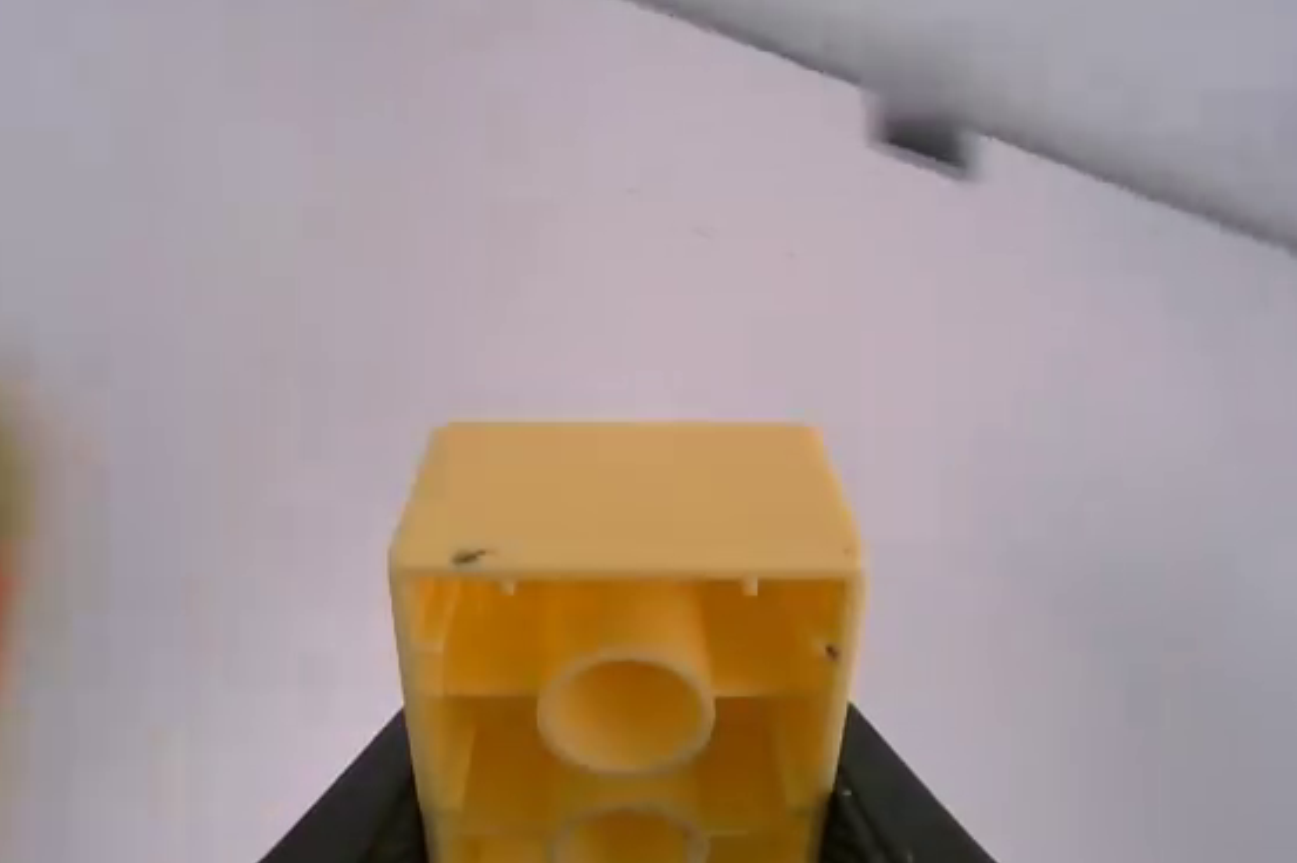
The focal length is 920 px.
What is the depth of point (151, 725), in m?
0.252
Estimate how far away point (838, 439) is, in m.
0.393
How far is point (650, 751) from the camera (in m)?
0.065
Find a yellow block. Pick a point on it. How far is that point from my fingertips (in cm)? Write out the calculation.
Where the fingertips would meet: pixel (622, 730), depth ≈ 9.5 cm
Yellow block: pixel (634, 493), depth ≈ 6.5 cm
Ahead = object depth - fingertip depth = 6.5 - 9.5 = -3.0 cm
Right of the fingertips ≈ 0.1 cm
Down from the fingertips ≈ -2.8 cm
Distance = √(ahead² + right² + down²) = √((-3.0)² + 0.1² + (-2.8)²) = 4.1 cm
